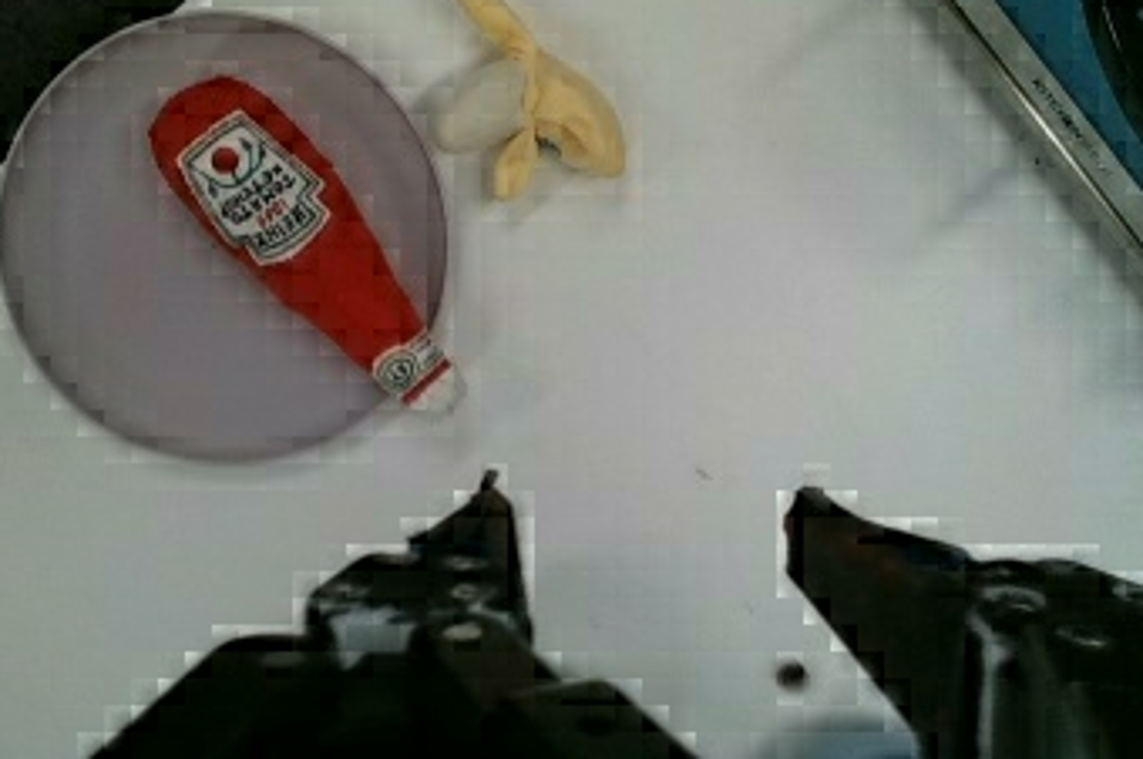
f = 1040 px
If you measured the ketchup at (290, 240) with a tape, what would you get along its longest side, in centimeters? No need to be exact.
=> 22 centimeters
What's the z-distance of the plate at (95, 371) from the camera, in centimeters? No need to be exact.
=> 56 centimeters
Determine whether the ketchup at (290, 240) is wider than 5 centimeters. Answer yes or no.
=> yes
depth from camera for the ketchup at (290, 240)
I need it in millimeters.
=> 532 millimeters
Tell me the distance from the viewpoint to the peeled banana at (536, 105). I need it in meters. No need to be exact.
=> 0.55 meters
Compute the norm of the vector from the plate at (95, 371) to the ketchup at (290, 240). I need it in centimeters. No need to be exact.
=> 13 centimeters
